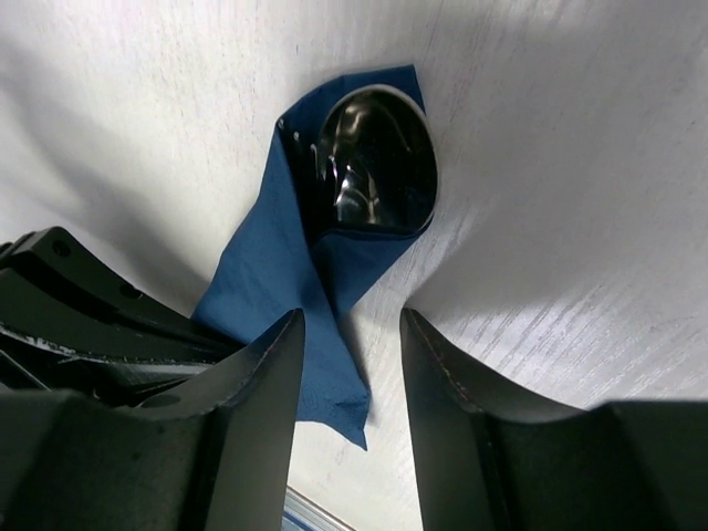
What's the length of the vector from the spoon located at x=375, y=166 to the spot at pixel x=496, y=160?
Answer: Approximately 3.1 cm
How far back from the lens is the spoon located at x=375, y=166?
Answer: Approximately 11.2 cm
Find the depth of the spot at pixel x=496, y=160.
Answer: Approximately 10.9 cm
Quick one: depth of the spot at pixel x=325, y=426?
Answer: Approximately 24.2 cm
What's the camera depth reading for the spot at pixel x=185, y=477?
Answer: Approximately 5.6 cm
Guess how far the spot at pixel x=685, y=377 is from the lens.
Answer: Approximately 12.0 cm
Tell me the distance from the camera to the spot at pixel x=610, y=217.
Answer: Approximately 10.4 cm
